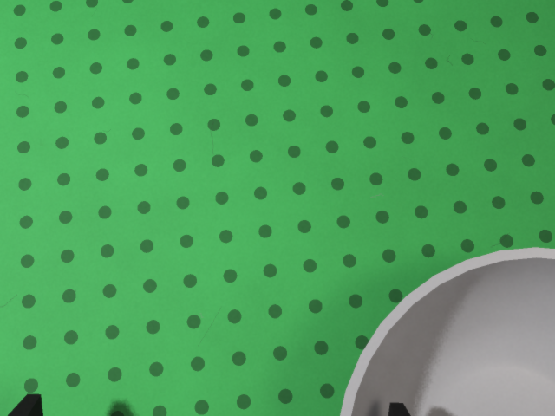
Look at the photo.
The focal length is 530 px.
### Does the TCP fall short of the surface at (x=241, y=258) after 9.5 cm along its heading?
no

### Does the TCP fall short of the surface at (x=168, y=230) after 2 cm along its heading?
yes

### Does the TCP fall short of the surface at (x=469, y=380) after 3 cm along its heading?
no

